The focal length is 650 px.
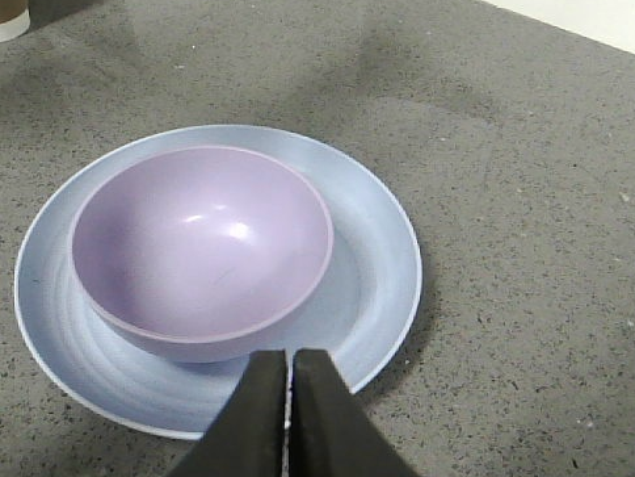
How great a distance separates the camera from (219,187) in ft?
1.28

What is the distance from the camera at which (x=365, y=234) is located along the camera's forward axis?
0.41 meters

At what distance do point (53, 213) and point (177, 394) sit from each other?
0.14 m

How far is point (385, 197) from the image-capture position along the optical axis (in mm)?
408

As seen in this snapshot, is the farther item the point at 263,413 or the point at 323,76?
the point at 323,76

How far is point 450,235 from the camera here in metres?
0.43

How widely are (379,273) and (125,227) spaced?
151 millimetres

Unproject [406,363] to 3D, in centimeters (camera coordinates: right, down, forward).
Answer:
(4.9, 7.0, 36.5)

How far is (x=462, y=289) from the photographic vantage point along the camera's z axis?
0.40 metres

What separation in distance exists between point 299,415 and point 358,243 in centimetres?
31.3

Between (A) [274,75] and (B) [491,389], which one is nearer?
(B) [491,389]

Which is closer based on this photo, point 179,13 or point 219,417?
point 219,417

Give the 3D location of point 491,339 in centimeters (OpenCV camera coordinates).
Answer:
(10.0, 5.8, 37.9)

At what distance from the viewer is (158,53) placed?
0.56 m

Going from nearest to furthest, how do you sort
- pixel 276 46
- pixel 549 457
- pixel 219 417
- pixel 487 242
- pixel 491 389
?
pixel 219 417, pixel 549 457, pixel 491 389, pixel 487 242, pixel 276 46

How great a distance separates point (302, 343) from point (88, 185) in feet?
0.55

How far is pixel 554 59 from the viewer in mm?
583

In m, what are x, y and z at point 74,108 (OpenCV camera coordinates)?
(-0.189, -0.101, 0.500)

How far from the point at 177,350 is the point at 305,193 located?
4.58 inches

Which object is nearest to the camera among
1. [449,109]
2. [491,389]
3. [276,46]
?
[491,389]

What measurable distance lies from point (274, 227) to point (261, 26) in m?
0.28

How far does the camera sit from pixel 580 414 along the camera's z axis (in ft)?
1.15

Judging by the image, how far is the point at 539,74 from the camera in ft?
1.86
